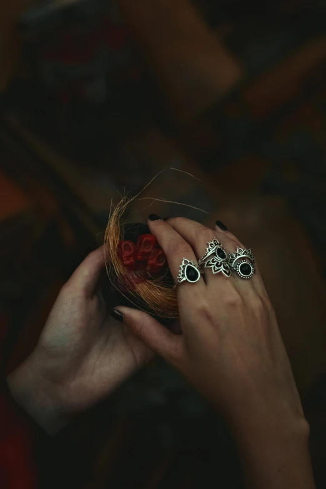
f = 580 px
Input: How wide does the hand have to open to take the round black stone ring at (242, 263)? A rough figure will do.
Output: 2 cm or so.
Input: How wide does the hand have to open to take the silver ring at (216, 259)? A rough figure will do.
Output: 2 cm or so.
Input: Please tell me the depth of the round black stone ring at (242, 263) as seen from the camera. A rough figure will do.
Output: Around 45 cm.
